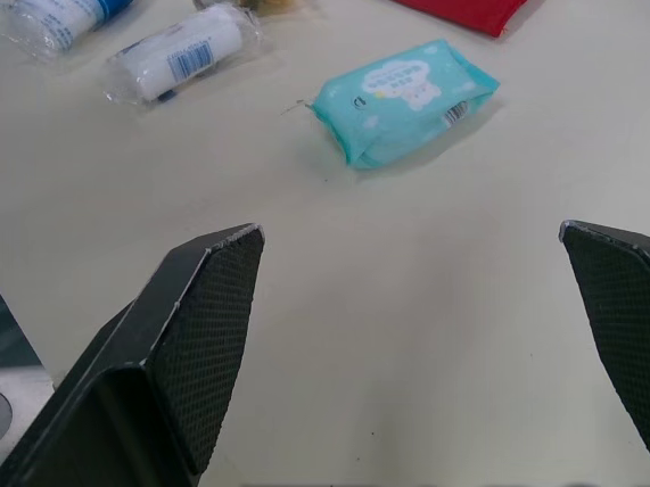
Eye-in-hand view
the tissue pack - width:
5 centimeters
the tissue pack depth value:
21 centimeters
